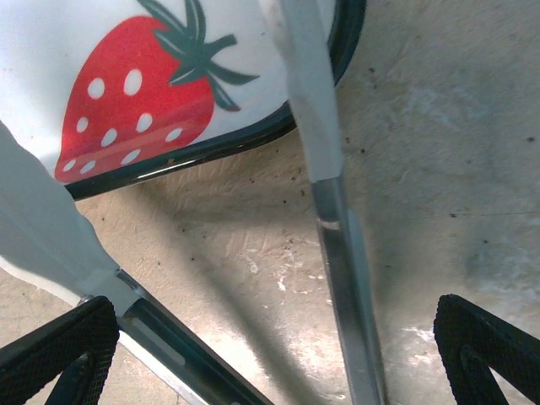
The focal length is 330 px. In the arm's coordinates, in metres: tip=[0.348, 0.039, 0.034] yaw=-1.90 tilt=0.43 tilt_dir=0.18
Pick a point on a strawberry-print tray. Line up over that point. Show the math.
Strawberry-print tray: at (124, 92)
Where the gripper would land: (292, 279)
Error right in the image ~ -0.063 m
Error up in the image ~ 0.071 m
Image right, in the arm's axes = (cos(yaw), sin(yaw)) = (cos(-1.90), sin(-1.90)) = (-0.323, -0.946)
Image up, in the arm's axes = (-sin(yaw), cos(yaw)) = (0.946, -0.323)
Move = error right * image right + error up * image up = -0.063 * (-0.323, -0.946) + 0.071 * (0.946, -0.323) = (0.088, 0.037) m
New position = tip + move = (0.348, 0.039) + (0.088, 0.037) = (0.436, 0.076) m
Length of the move = sqrt(0.088**2 + 0.037**2) = 0.095 m
Lined up before the move (within 0.02 m)? 0.095 >= 0.02, so no
